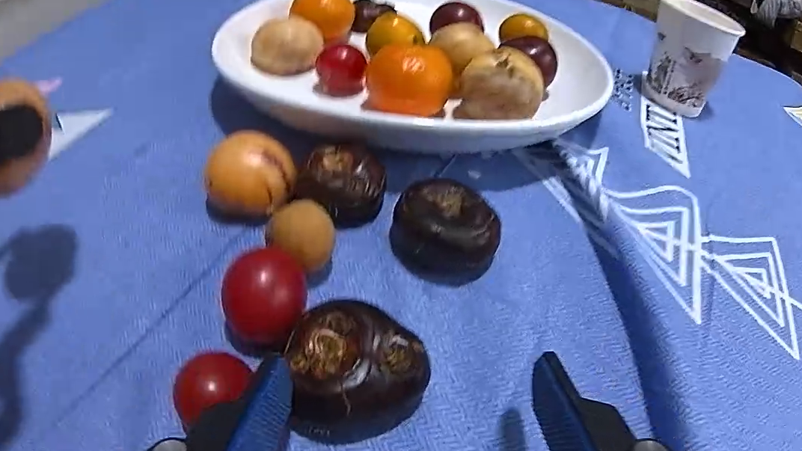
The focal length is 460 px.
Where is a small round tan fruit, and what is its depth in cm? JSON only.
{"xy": [299, 227], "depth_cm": 16.1}
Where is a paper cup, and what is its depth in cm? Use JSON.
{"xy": [699, 38], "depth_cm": 26.2}
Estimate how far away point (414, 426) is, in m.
0.14
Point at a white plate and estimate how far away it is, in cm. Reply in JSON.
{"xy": [582, 85], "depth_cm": 27.3}
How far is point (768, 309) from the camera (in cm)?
17.6
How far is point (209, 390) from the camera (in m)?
0.12
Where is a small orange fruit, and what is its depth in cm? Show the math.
Pixel: (408, 78)
Endpoints: (366, 75), (452, 83)
Size in the image = sqrt((452 - 366)^2 + (83 - 75)^2) = 86 px
Actual size ≈ 4.5 cm
Depth = focal length * actual size / size in the image = 460 * 4.5 / 86 = 24.1 cm
